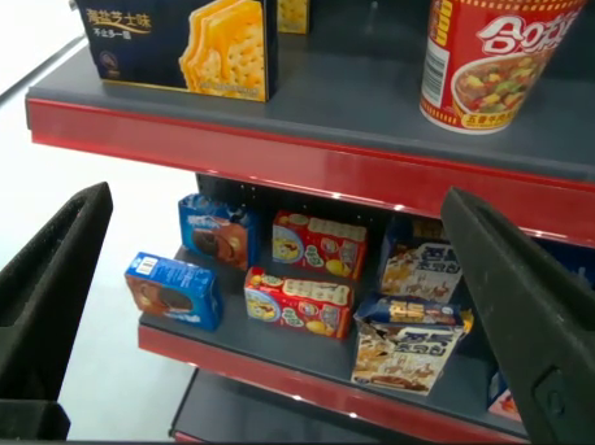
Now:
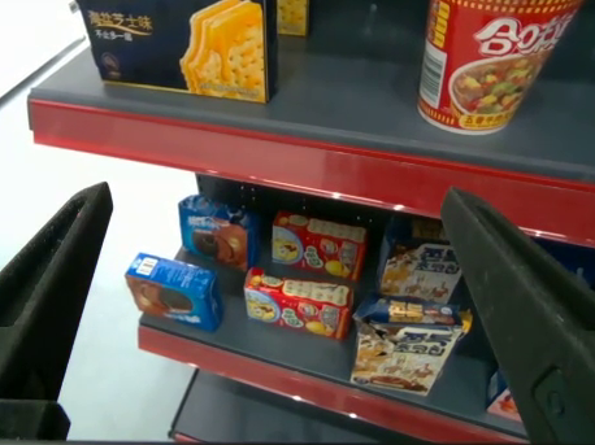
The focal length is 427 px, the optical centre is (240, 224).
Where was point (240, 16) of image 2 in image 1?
[240, 14]
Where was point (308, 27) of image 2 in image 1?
[309, 25]
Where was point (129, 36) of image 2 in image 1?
[127, 35]
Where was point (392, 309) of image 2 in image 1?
[393, 309]
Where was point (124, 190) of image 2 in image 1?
[124, 189]
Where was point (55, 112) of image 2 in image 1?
[53, 111]
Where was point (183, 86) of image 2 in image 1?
[183, 85]
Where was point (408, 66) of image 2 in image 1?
[410, 65]
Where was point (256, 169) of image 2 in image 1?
[256, 169]
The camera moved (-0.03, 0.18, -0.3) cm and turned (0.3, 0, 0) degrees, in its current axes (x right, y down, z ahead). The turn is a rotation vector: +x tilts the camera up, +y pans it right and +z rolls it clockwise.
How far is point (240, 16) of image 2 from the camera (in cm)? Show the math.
Same point in image 1: (240, 14)
Lens distortion: small
Without the rotation = (240, 14) rotated by (-0.3, 0, 0) degrees = (240, 17)
Shift in y = 17 - 16 = 1 px, too small to triangulate
Depth by eye ≈ 30.3 cm
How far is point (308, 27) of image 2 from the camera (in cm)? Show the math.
Same point in image 1: (309, 25)
Lens distortion: small
Without the rotation = (309, 25) rotated by (-0.3, 0, 0) degrees = (309, 28)
Shift in x = 309 - 308 = 1 px, too small to triangulate
Depth by eye ≈ 43.5 cm
